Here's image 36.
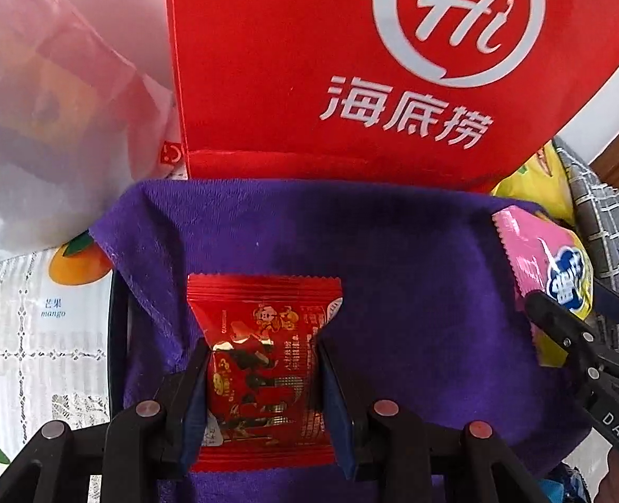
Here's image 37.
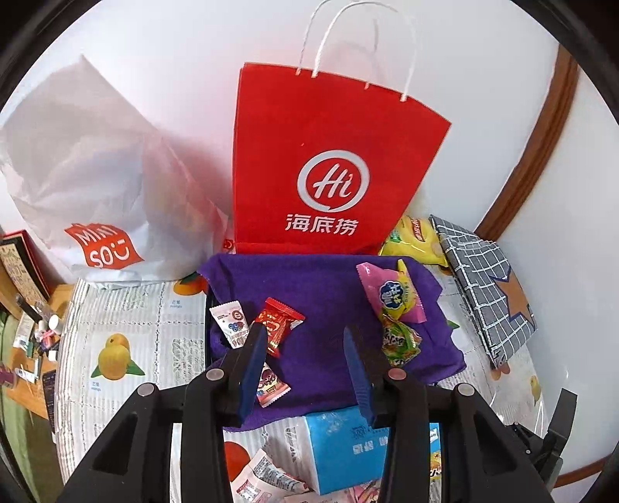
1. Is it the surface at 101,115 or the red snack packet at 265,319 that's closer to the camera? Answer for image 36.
The red snack packet at 265,319
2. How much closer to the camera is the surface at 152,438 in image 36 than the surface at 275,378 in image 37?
179mm
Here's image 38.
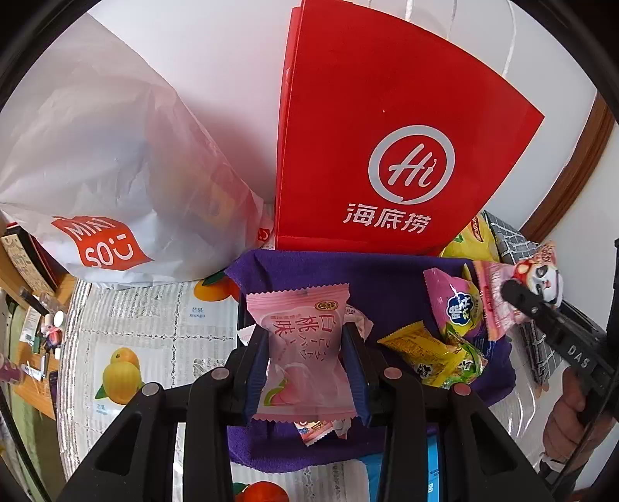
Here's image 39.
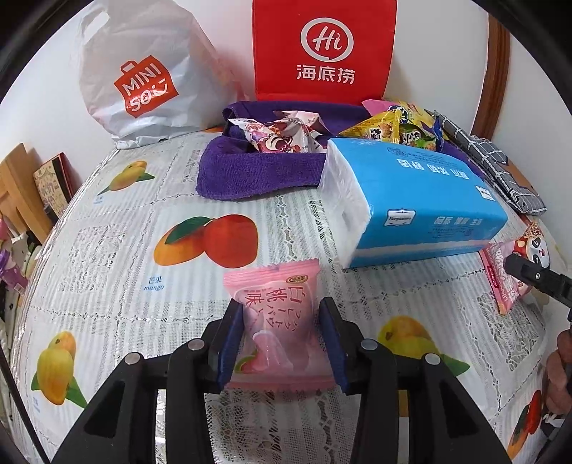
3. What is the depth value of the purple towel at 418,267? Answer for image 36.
Approximately 210mm
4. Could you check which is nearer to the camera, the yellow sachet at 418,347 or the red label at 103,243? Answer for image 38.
The red label
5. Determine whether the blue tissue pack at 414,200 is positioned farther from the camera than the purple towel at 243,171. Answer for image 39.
No
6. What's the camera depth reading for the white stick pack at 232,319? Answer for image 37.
Approximately 252mm
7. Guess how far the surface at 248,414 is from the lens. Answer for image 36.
Approximately 93mm
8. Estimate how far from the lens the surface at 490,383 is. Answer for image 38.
Approximately 216mm
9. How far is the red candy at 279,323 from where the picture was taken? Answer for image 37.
Approximately 280mm
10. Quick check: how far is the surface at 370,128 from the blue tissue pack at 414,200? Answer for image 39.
Approximately 166mm
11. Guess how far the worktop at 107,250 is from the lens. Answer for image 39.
Approximately 150mm
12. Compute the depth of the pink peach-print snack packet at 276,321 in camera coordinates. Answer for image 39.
Approximately 94mm
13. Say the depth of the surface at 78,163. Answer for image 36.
Approximately 121mm
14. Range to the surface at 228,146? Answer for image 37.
Approximately 306mm
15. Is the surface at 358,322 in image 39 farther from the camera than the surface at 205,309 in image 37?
No
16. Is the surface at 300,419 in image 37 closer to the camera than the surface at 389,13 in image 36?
No
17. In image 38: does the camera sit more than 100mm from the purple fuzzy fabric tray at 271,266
Yes
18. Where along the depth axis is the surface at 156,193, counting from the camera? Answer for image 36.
Approximately 153mm
